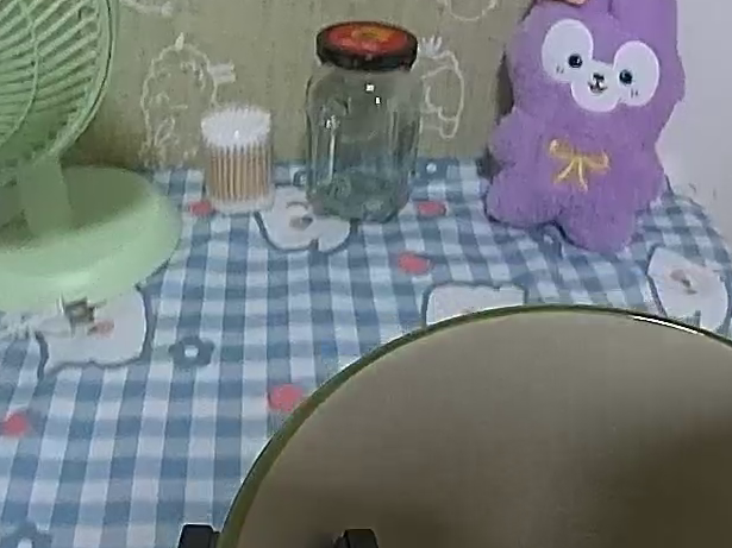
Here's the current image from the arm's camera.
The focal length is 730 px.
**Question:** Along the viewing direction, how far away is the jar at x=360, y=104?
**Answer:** ~47.8 cm

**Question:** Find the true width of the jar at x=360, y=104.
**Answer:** ~7.9 cm

